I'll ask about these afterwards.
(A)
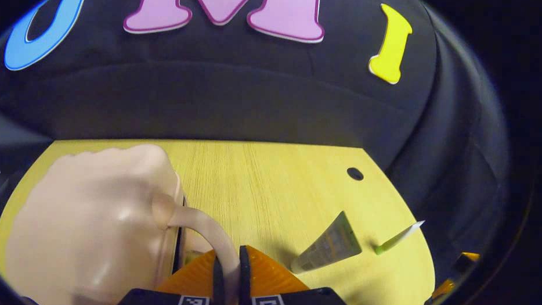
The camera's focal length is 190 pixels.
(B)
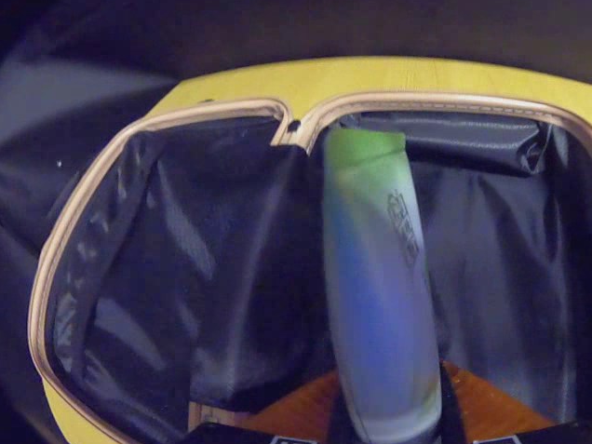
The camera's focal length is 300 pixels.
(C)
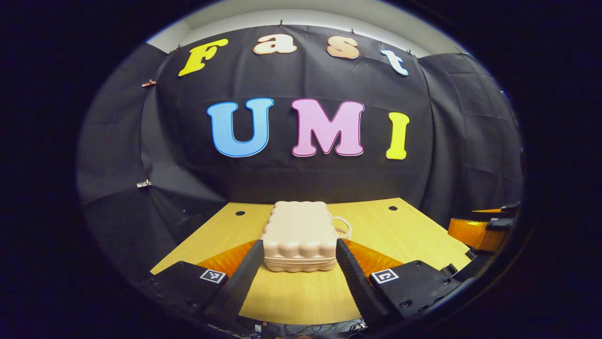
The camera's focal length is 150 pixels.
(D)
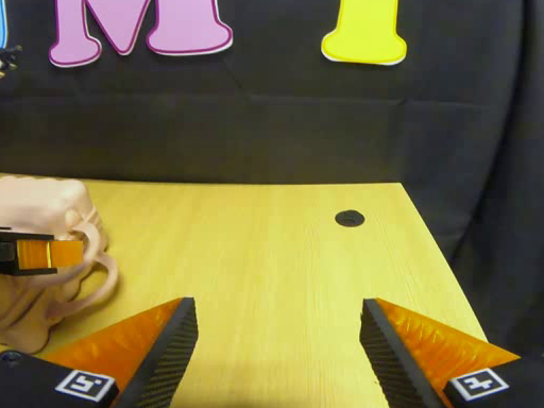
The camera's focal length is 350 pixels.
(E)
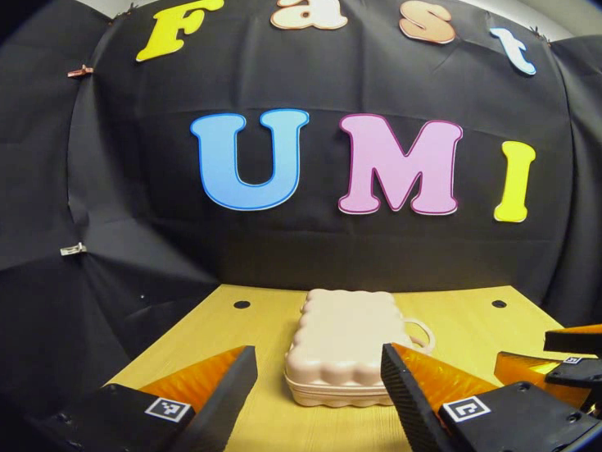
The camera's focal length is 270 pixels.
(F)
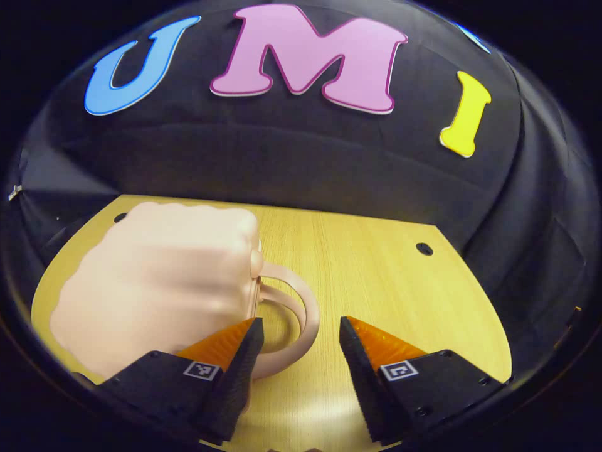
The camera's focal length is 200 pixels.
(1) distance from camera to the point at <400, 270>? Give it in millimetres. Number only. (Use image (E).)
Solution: 743
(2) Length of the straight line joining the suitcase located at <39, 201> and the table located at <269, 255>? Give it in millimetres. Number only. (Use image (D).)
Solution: 365
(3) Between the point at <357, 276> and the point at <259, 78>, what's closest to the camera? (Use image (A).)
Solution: point at <357, 276>
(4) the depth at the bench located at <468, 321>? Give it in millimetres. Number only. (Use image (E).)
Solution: 595
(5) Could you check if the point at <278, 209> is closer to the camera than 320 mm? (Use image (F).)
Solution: No.
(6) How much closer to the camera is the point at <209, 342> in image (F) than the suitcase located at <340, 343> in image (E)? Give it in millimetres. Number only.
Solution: 321
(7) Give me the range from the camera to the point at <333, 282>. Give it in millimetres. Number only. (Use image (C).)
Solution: 319
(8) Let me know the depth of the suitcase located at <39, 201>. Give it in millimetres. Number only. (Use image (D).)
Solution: 405
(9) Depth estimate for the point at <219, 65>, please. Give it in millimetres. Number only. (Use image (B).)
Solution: 413
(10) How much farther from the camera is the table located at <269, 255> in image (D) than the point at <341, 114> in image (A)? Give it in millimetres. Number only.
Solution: 94
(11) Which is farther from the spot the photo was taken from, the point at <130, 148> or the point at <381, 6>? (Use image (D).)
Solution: point at <130, 148>
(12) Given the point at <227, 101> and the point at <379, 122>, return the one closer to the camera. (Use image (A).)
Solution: point at <227, 101>
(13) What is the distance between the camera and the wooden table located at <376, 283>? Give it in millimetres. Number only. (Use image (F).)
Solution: 358
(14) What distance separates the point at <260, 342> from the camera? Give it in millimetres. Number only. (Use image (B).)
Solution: 139
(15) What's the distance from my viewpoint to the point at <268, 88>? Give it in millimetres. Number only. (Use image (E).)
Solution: 604
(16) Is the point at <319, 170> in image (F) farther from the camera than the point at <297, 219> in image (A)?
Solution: Yes.
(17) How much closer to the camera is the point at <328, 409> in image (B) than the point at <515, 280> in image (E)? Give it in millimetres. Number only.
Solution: 614
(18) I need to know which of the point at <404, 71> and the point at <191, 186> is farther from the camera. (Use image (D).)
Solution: point at <191, 186>
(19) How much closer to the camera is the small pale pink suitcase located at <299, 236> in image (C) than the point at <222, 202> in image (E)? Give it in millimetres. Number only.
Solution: 339
